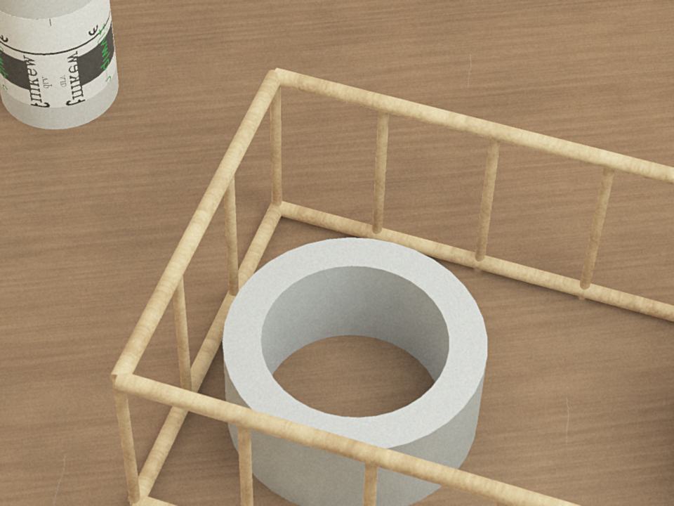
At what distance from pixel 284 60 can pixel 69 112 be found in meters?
0.114

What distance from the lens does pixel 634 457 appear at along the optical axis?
0.703 metres

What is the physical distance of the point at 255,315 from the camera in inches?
27.02

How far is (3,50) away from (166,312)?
0.490 ft

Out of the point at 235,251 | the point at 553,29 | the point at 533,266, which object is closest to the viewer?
the point at 235,251

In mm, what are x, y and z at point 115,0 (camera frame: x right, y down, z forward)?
(-115, -131, 876)

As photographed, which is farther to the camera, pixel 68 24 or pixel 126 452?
pixel 68 24

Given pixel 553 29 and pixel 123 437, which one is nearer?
pixel 123 437

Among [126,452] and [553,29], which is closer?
[126,452]

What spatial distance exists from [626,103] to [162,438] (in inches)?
11.69

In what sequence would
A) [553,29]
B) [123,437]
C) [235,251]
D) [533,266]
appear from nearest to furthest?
[123,437], [235,251], [533,266], [553,29]

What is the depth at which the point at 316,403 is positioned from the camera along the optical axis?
718 millimetres

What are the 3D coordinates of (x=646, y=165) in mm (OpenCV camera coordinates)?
(125, -35, 683)

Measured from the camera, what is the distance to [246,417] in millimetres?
602

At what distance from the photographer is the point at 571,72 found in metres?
0.848

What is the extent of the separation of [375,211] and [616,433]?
14.5 cm

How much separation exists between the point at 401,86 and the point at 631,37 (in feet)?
0.408

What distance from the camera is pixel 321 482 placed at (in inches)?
26.24

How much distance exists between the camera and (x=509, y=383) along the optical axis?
72.6cm

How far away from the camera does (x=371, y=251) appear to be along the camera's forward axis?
0.709m

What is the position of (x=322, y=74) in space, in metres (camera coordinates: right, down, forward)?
(-0.007, -0.089, 0.844)

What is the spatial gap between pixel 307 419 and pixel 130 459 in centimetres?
7.0

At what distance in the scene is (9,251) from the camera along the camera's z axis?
767 millimetres
